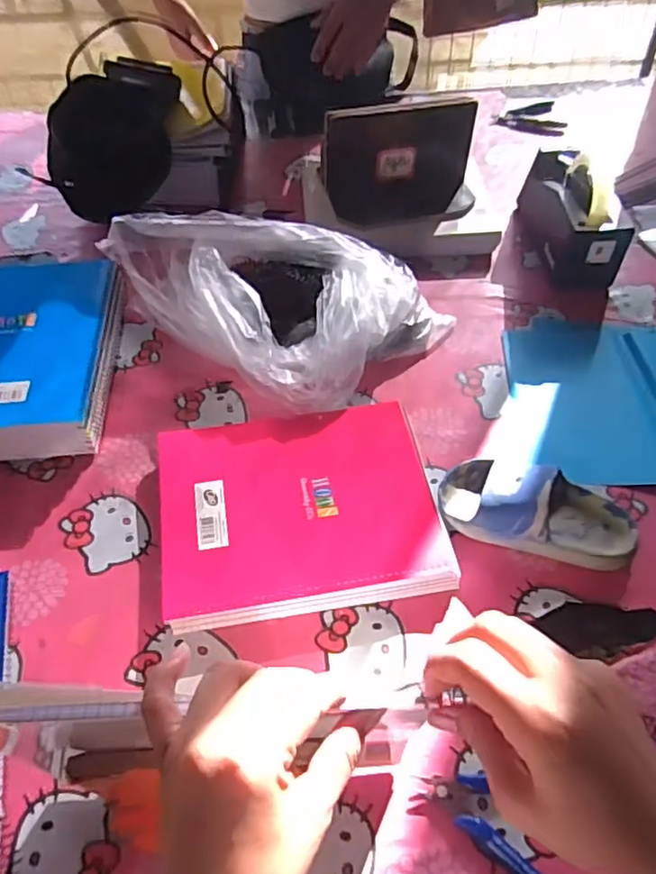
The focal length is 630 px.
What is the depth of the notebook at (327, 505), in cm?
59.7
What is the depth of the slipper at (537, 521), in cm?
57.9
